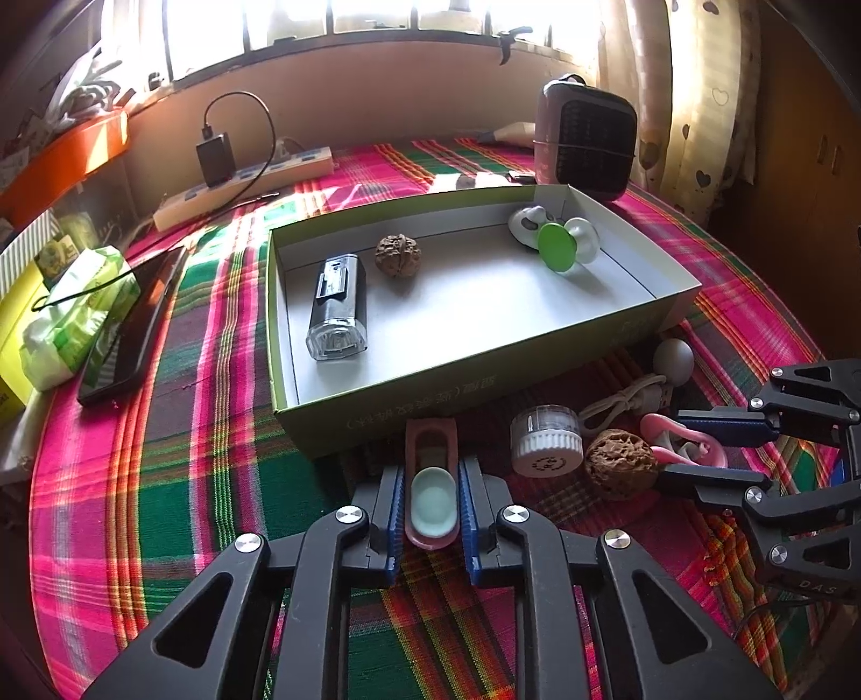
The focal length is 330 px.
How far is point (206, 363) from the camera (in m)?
0.158
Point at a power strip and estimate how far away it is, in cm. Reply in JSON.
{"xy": [242, 183], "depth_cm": 31.1}
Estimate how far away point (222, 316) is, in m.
0.185
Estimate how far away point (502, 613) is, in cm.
8.9
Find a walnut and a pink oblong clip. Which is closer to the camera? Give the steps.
Walnut: at (397, 256), depth ≈ 18.1 cm
Pink oblong clip: at (431, 426), depth ≈ 12.0 cm
Comparison: 12.0 < 18.1
Answer: pink oblong clip
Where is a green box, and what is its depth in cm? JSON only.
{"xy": [474, 388], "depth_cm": 12.7}
